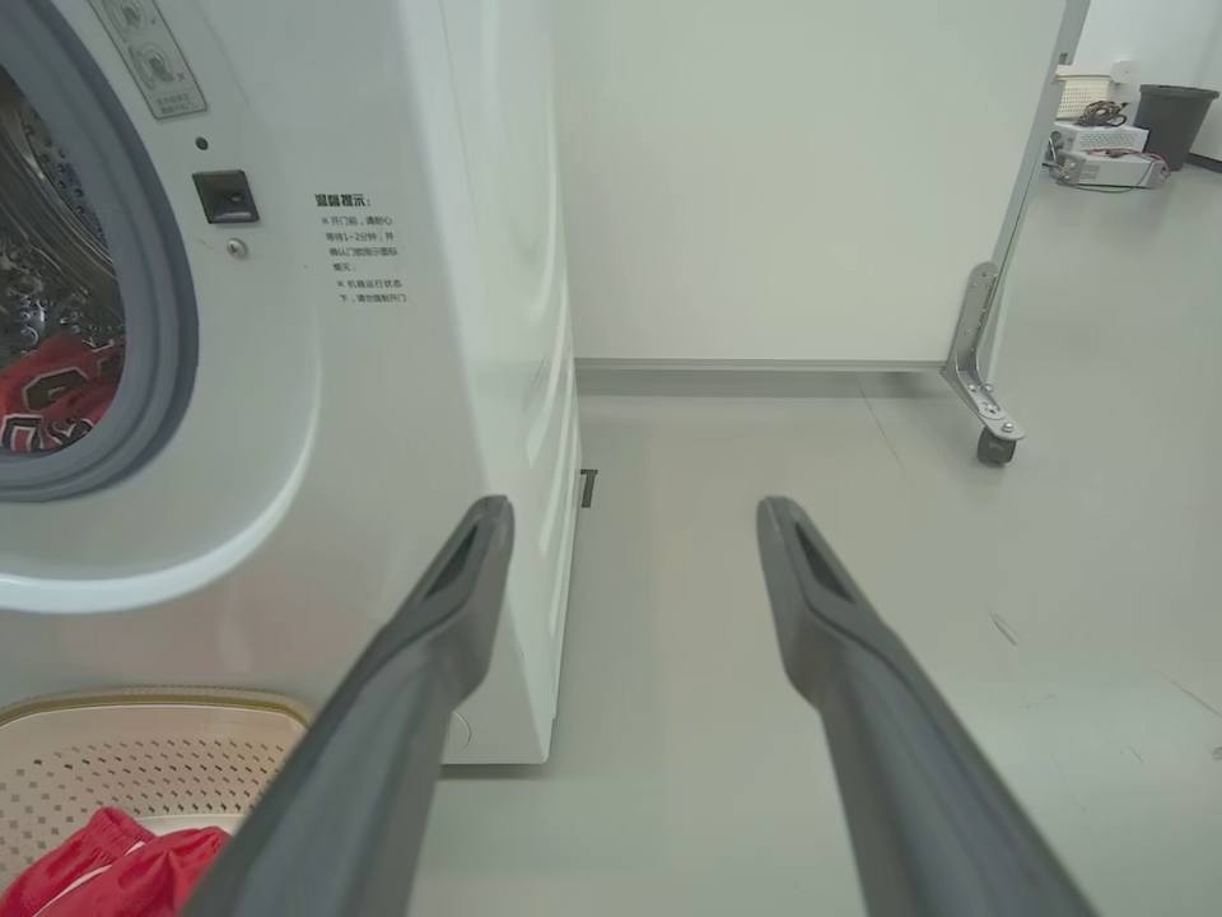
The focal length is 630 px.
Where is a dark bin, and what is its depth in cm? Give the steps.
Pixel: (1174, 106)
Edges: (1140, 103), (1196, 132)
Size in pixels = sqrt((1196 - 1140)^2 + (132 - 103)^2) = 63 px
Real size: about 22.0 cm
Depth = focal length * real size / size in pixels = 630 * 22.0 / 63 = 220.0 cm
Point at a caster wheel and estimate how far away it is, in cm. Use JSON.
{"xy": [998, 447], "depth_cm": 81.2}
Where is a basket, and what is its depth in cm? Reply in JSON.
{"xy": [167, 753], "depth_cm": 43.1}
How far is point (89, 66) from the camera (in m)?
0.221
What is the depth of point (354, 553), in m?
0.343
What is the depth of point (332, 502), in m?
0.321
